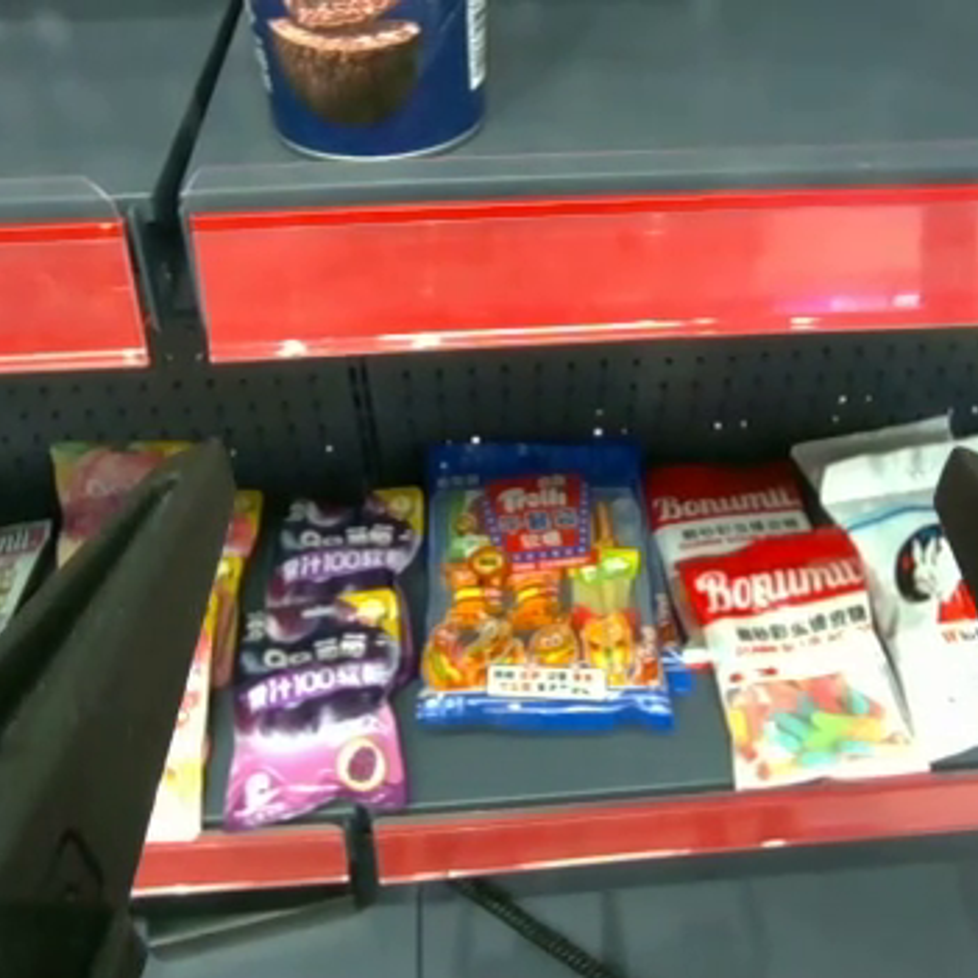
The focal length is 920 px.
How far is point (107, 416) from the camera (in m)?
0.675
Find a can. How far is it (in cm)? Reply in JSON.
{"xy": [371, 65], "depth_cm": 24.2}
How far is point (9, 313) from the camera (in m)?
0.257
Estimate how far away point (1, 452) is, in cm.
69.3
